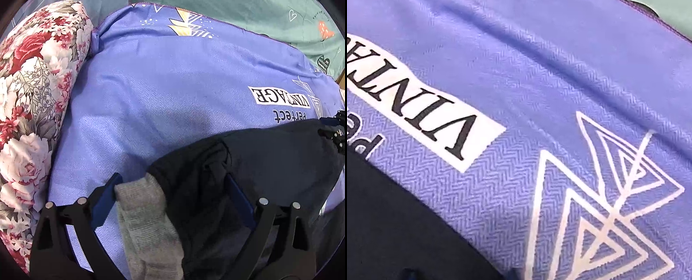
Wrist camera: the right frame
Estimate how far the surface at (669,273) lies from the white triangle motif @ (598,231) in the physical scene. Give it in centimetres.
5.0

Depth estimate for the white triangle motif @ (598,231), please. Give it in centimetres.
13.6

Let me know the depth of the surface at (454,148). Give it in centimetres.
13.9

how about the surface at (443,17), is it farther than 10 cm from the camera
yes

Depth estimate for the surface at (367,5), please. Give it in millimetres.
204

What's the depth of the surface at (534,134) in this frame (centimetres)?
15.7

